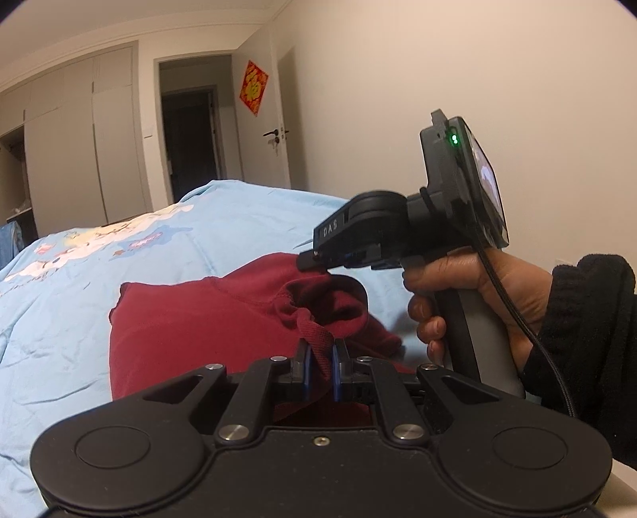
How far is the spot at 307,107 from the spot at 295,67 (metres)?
about 0.46 m

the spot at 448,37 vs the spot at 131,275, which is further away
the spot at 448,37

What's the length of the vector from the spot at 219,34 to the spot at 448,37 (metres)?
about 2.47 m

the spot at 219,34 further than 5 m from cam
no

